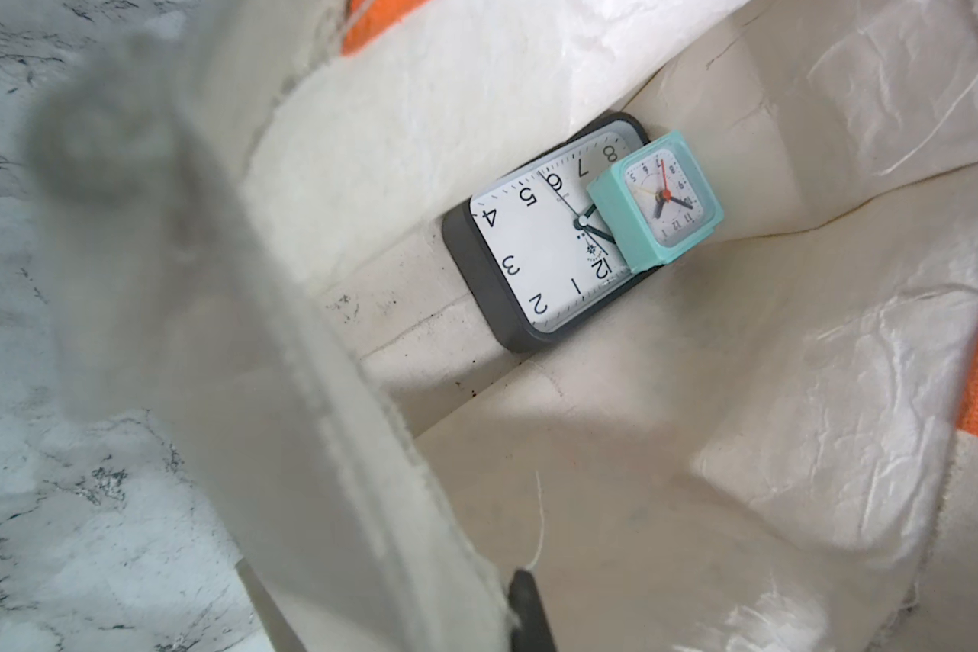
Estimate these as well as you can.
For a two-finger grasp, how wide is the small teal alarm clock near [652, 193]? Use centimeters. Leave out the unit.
6.6
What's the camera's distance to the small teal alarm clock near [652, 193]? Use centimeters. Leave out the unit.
29.7
